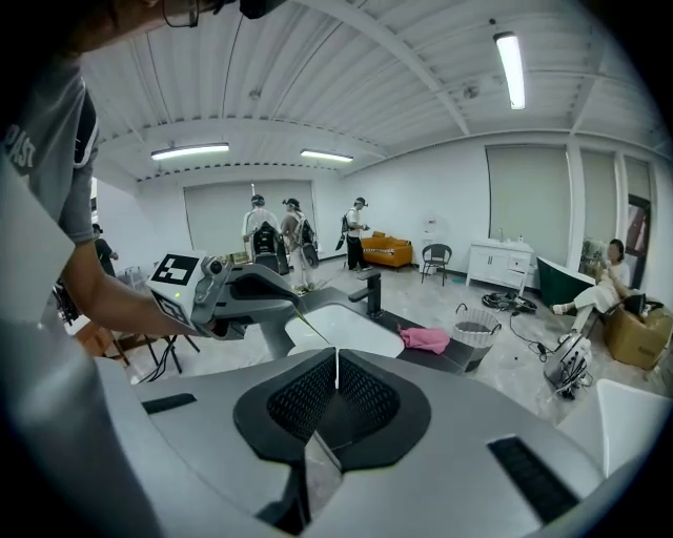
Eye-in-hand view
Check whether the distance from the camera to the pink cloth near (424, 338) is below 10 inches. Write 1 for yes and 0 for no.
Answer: 0
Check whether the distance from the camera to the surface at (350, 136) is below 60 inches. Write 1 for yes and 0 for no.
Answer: 0
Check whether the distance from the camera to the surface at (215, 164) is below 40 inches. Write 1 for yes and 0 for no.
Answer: 0
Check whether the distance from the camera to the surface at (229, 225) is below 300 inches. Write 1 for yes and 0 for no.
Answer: 1
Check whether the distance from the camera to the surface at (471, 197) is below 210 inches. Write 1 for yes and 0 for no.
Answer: 1
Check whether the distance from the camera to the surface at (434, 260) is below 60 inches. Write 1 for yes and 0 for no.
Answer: 0
